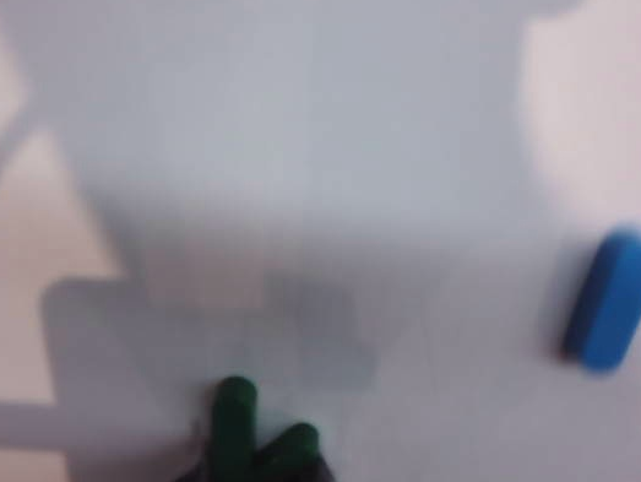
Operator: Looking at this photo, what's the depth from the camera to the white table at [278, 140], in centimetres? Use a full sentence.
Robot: Looking through the camera, the white table at [278, 140] is about 7.9 cm away.
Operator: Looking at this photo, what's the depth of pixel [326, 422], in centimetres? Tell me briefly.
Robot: Looking through the camera, pixel [326, 422] is about 9.5 cm away.
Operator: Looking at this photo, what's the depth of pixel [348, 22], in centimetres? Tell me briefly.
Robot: Looking through the camera, pixel [348, 22] is about 7.3 cm away.
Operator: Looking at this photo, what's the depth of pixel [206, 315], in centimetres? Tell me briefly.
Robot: Looking through the camera, pixel [206, 315] is about 8.9 cm away.
